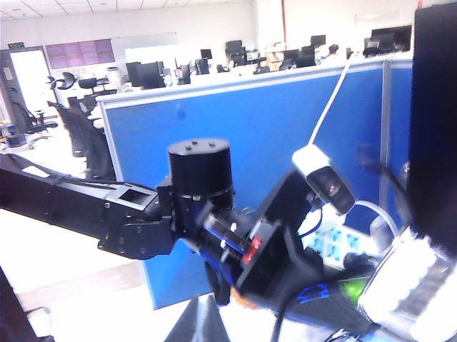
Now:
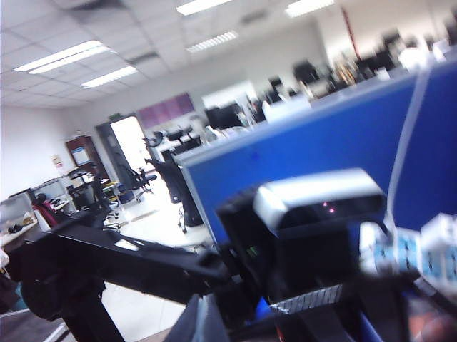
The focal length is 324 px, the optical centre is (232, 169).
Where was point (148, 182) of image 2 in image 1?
[46, 129]
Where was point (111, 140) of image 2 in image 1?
[7, 72]
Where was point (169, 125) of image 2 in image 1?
[82, 70]
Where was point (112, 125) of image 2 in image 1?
[12, 55]
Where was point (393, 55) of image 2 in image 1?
[316, 57]
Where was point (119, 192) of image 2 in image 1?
[9, 133]
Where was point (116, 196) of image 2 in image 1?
[4, 137]
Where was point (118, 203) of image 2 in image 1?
[5, 146]
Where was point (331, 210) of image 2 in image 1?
moved
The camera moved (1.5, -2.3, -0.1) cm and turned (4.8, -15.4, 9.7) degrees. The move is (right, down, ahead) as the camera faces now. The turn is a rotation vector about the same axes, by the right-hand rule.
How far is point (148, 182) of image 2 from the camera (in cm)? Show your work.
In image 1: (46, 129)
Lens distortion: small
Without the rotation = (46, 129) rotated by (-4.8, 15.4, -9.7) degrees = (147, 181)
Disparity in x = 147 - 148 = -1 px, too small to triangulate
Depth ≈ 633.5 cm
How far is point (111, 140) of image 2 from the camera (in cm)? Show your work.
In image 1: (7, 72)
Lens distortion: small
Without the rotation = (7, 72) rotated by (-4.8, 15.4, -9.7) degrees = (112, 138)
Disparity in y = 138 - 140 = -2 px, too small to triangulate
Depth ≈ 659.9 cm
